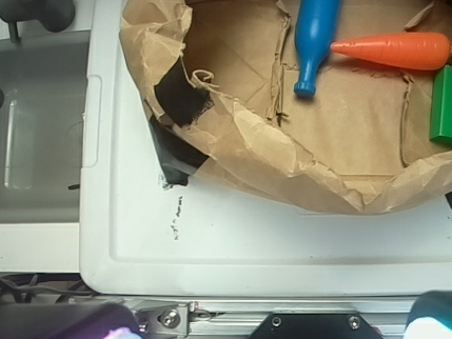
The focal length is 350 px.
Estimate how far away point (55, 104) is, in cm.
35.5
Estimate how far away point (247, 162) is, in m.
0.180
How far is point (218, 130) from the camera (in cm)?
17.9
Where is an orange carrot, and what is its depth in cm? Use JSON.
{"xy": [406, 50], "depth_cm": 26.5}
